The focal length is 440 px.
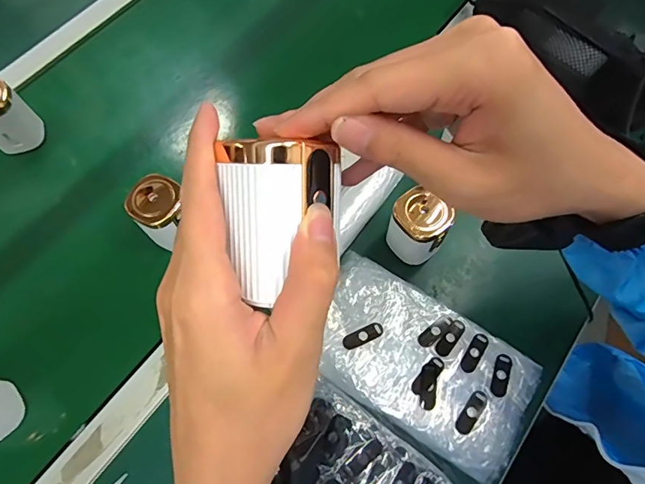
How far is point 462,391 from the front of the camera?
397 mm

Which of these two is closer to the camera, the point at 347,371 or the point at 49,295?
the point at 347,371

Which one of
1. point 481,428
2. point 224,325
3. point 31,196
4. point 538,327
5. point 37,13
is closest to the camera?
point 224,325

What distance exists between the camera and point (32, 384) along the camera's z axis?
0.634 metres

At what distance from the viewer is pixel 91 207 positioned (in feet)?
2.223

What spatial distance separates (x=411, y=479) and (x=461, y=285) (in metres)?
0.202

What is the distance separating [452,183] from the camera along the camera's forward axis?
0.189 m

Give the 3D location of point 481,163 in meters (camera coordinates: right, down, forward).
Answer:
(0.068, -0.034, 0.185)

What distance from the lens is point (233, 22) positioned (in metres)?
0.805

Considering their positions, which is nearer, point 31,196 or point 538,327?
point 538,327

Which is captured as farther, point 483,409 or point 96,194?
point 96,194

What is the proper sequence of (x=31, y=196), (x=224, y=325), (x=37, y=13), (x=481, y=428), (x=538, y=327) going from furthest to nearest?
(x=37, y=13) → (x=31, y=196) → (x=538, y=327) → (x=481, y=428) → (x=224, y=325)

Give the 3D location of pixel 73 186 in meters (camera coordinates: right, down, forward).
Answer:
(-0.376, -0.085, 0.665)

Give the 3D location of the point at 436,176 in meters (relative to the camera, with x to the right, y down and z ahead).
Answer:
(0.050, -0.028, 0.190)

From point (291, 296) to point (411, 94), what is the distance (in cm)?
9.5

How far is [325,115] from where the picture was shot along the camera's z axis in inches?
7.17

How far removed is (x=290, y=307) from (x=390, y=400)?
0.258 meters

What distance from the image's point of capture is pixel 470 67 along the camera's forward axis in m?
0.160

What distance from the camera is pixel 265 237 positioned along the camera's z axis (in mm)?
187

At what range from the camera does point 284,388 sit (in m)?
0.183

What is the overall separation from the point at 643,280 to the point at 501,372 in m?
0.170

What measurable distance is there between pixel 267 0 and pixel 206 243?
2.428 ft

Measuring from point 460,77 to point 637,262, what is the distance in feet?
0.623
